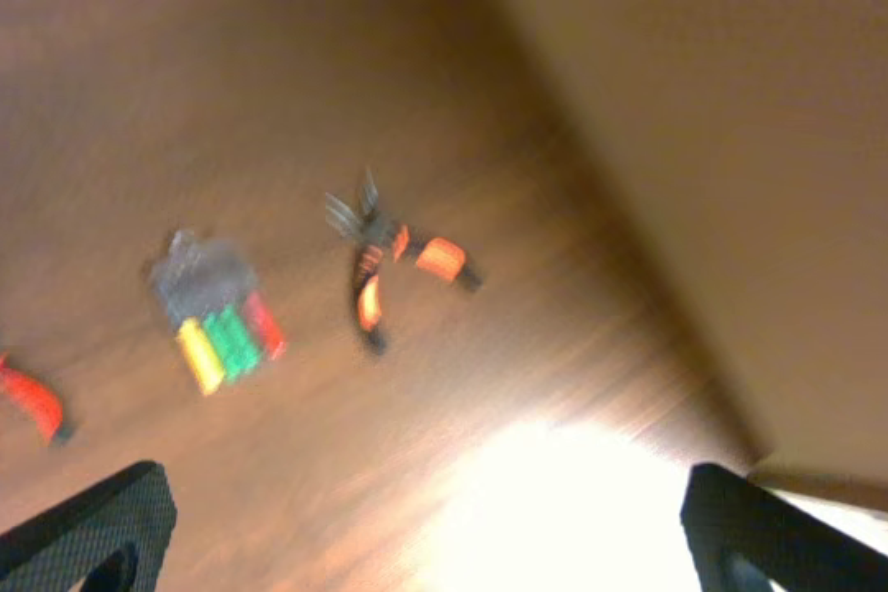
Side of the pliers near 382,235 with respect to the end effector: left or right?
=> left
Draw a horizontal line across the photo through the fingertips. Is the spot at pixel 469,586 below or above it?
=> below
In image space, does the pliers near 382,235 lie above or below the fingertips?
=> above
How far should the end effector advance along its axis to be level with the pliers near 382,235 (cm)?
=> 40.7 cm
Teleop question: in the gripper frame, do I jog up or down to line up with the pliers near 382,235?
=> down
